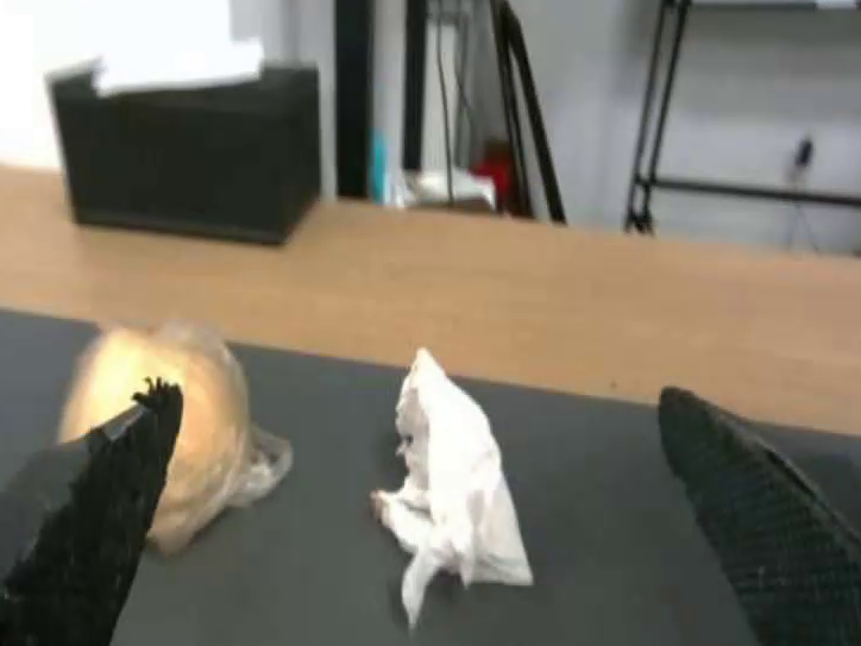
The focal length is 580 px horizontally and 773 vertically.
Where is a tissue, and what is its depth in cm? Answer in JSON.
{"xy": [453, 488], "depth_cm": 24.2}
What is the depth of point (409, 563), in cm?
24.6
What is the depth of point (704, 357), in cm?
37.9
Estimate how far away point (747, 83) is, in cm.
264.0
